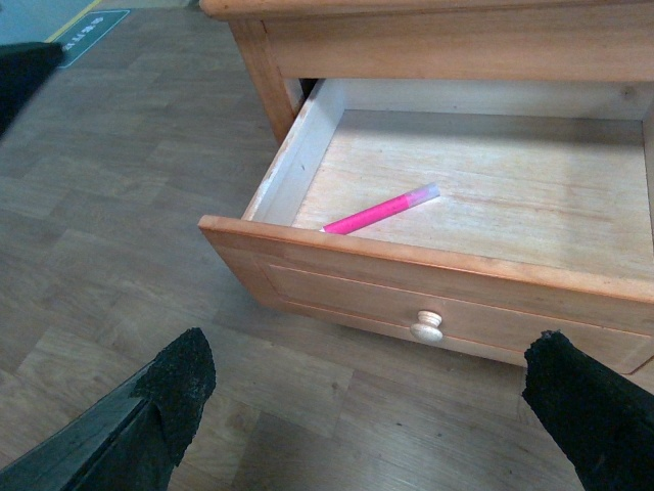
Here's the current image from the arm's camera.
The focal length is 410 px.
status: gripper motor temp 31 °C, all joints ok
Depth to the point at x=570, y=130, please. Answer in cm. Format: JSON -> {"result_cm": 43.2}
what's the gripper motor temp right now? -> The gripper motor is at 31 °C.
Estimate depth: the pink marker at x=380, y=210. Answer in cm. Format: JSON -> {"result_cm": 42.4}
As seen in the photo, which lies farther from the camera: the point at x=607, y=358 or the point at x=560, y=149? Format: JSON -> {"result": "point at x=560, y=149"}
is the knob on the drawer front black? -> No, it's a pale, whitish knob.
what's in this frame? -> An open wooden drawer with a pink marker-like stick in it, above a wood-look floor, with dark gripper fingers at the edges.
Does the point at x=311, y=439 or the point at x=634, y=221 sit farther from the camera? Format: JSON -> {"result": "point at x=311, y=439"}
